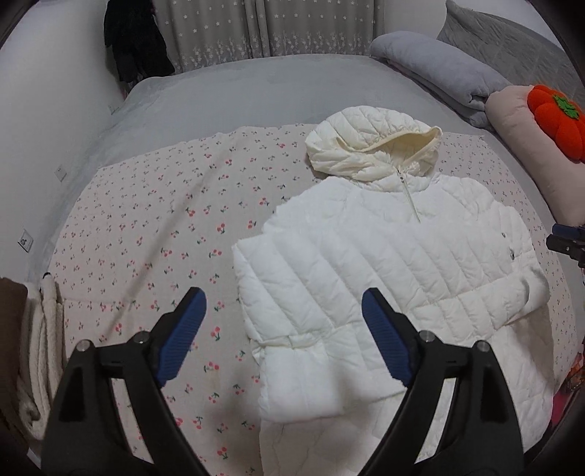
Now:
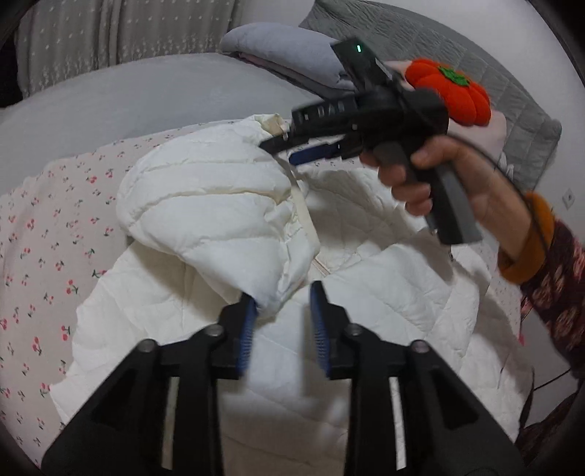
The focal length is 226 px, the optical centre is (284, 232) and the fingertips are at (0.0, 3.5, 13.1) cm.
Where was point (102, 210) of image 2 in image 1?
[290, 165]
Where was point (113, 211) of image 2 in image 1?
[299, 168]
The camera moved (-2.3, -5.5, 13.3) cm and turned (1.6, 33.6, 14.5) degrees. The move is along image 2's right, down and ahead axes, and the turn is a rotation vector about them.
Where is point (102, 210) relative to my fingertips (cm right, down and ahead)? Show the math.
Same point in image 1: (290, 165)
Lens distortion: too large to triangulate
Estimated depth ≈ 20.2 cm
Right of the camera ≈ -21.4 cm
Down from the camera ≈ -2.6 cm
Offset = (right, down, depth) − fingertips = (-21.4, -2.6, 20.2) − (0.0, 3.5, 13.1) = (-21.4, -6.1, 7.1) cm
Between the fingers? no
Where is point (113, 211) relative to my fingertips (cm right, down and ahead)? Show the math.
Same point in image 1: (299, 168)
Lens distortion: too large to triangulate
Estimated depth ≈ 20.6 cm
Right of the camera ≈ -19.7 cm
Down from the camera ≈ -2.4 cm
Offset = (right, down, depth) − fingertips = (-19.7, -2.4, 20.6) − (0.0, 3.5, 13.1) = (-19.7, -5.9, 7.5) cm
Between the fingers? no
